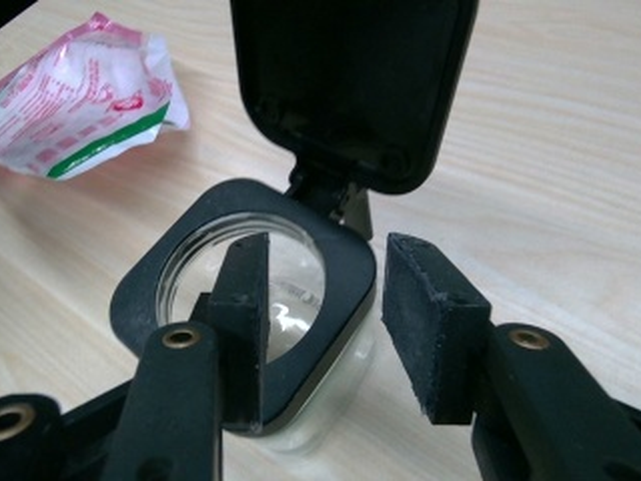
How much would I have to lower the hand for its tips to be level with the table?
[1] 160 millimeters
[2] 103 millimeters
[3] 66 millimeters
2
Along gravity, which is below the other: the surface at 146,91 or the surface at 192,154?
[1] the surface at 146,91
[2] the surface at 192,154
2
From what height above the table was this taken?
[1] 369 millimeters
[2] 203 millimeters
2
